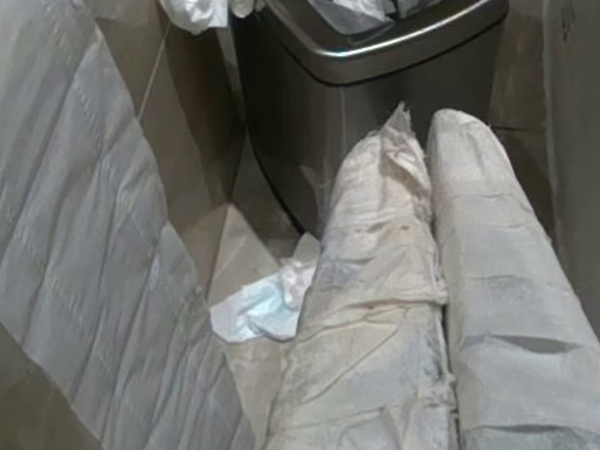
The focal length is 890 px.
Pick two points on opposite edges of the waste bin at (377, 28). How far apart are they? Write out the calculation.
Actual size: about 22.8 cm
Edge pixels: (236, 52), (507, 7)
Apparent size = sqrt((507 - 236)^2 + (52 - 7)^2) = 275 px
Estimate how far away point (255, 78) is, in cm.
77.5
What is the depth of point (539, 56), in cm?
101.4
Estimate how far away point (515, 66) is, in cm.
100.5
